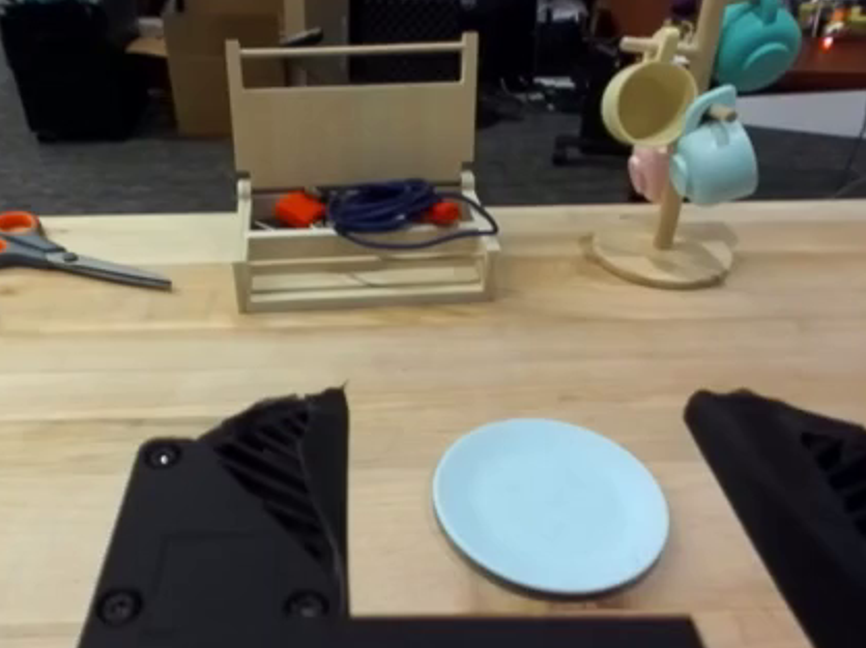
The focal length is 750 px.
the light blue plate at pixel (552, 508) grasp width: 11.6 cm.
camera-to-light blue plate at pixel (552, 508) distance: 37.8 cm.
